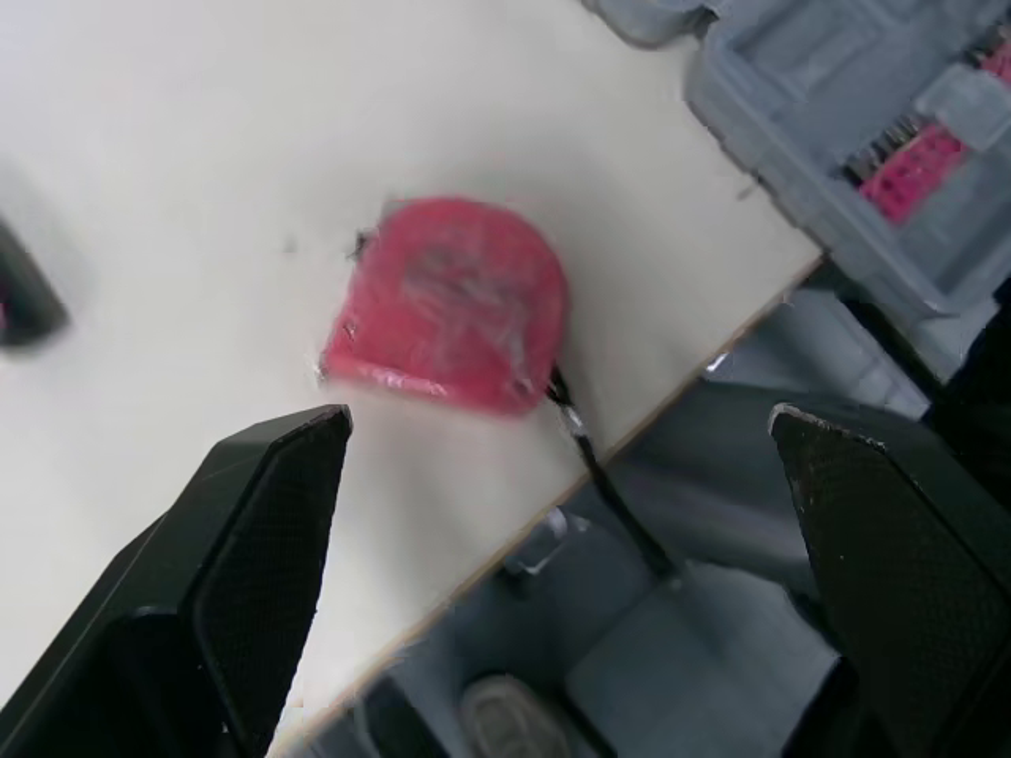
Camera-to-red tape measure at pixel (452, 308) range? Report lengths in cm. 16.2
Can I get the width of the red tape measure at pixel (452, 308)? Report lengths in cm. 5.7
